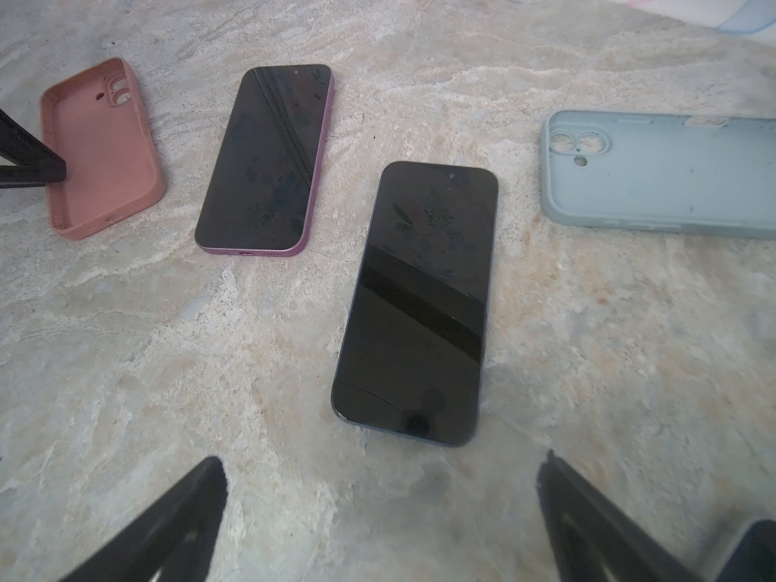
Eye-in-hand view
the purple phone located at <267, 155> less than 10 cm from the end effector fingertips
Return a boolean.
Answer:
false
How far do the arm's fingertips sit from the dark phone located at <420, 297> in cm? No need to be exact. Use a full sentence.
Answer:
The distance from the fingertips to the dark phone located at <420, 297> is 10 cm.
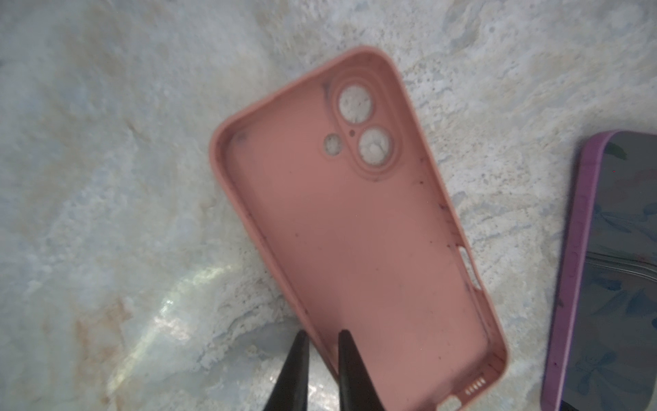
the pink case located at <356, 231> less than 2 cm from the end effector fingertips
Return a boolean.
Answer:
false
